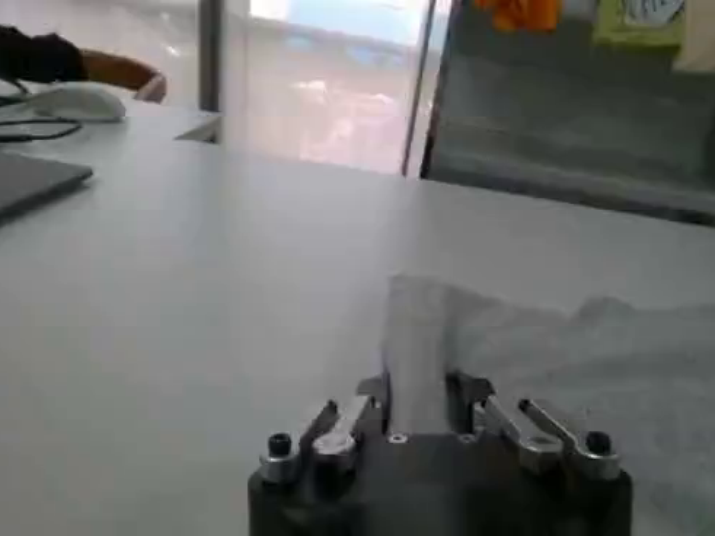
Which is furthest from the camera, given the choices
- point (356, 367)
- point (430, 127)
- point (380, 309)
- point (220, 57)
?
point (220, 57)

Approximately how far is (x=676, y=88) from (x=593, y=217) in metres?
1.14

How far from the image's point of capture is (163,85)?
55.99 inches

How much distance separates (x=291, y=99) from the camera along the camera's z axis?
66.00 inches

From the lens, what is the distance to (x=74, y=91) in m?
0.62

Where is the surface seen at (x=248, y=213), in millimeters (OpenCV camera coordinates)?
(-91, -46, 412)

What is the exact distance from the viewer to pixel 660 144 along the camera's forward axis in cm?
141.8

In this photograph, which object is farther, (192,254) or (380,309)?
(192,254)

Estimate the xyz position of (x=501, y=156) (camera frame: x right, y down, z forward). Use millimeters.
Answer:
(354, -272, 1155)

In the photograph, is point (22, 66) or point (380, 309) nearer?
point (380, 309)

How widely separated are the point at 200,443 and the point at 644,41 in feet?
3.83

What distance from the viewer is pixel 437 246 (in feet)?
1.32

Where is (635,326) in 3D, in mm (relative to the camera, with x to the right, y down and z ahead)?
(178, 38, 293)

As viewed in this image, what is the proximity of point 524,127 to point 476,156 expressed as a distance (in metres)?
0.42

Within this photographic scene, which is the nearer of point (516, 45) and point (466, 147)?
point (466, 147)

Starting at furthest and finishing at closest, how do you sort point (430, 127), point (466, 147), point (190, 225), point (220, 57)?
point (220, 57) > point (466, 147) > point (430, 127) > point (190, 225)

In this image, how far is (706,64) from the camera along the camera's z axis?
98.7cm

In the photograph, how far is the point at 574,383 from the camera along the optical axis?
0.23 m

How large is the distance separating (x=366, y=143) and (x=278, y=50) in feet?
1.36

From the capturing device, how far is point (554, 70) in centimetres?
135.5

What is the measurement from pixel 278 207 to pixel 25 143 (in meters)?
0.27

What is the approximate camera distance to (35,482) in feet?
0.54

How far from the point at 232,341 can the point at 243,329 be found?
12mm
